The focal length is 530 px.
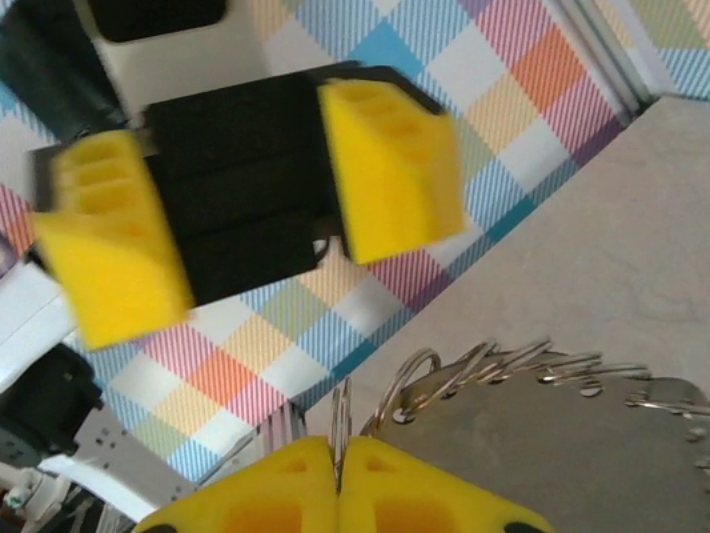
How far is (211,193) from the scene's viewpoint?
0.17m

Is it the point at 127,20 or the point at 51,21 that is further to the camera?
the point at 51,21

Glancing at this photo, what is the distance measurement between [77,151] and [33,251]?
18.5 centimetres

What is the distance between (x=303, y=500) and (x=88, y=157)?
0.10m

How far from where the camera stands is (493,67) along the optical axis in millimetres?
753

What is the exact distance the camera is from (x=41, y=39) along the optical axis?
0.20m

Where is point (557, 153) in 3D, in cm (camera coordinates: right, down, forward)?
(31.3, -17.5, 82.6)

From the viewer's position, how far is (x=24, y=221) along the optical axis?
2.337 ft

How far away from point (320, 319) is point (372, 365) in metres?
0.12

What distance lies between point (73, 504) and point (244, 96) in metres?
1.51

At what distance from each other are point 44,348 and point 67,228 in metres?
0.29

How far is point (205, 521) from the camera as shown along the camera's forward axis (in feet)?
0.21

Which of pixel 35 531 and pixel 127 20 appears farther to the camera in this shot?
pixel 35 531

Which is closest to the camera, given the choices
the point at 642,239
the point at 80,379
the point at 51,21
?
the point at 51,21

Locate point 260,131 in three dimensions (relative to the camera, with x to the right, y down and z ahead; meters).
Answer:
(-0.031, -0.044, 0.168)

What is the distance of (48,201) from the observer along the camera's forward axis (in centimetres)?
11.3

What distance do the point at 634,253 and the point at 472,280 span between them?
0.750 ft

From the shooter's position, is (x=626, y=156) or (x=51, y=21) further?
(x=626, y=156)

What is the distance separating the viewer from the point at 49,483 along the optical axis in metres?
1.30

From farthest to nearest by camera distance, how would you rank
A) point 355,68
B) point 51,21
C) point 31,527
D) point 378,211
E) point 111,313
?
point 31,527, point 51,21, point 355,68, point 378,211, point 111,313

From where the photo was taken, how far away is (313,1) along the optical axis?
67.6cm

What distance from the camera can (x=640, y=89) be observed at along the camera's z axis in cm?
77.9

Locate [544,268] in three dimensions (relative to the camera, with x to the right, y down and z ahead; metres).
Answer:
(0.240, 0.003, 0.677)
